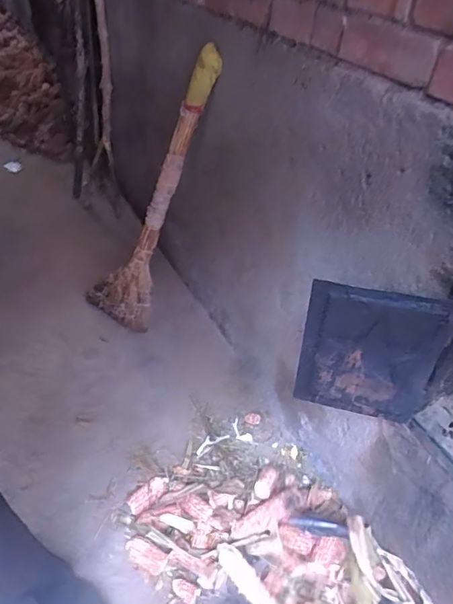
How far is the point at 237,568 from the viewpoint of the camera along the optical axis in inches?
31.58

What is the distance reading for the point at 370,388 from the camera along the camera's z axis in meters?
0.680

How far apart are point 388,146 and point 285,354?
1.651 feet

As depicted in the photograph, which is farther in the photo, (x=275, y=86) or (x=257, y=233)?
(x=257, y=233)

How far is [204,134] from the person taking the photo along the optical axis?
1.109 metres

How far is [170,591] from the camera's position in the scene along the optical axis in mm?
812

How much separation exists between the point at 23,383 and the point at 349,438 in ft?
2.610

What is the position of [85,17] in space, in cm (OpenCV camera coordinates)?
(-44.8, -90.1, 142.7)

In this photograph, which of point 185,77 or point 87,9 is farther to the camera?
point 87,9

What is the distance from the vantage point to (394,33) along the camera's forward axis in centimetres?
62.4

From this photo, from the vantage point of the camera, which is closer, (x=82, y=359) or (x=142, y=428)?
(x=142, y=428)

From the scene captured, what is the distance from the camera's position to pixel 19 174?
6.532 ft

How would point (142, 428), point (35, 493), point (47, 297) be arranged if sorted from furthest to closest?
point (47, 297) → point (142, 428) → point (35, 493)

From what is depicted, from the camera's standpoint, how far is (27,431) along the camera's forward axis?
3.397 ft

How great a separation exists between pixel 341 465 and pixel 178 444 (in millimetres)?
366

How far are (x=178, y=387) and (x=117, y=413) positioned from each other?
6.67 inches

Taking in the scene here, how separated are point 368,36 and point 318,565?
2.878ft

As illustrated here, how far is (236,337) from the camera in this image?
4.050 feet

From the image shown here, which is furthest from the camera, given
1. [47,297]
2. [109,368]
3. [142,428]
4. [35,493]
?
[47,297]

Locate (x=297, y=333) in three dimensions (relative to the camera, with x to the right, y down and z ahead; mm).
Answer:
(148, 65, 939)

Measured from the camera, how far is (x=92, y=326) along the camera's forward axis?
129.2cm

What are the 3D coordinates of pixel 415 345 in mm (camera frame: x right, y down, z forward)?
(258, 59, 615)

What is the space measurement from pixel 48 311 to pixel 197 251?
475 millimetres
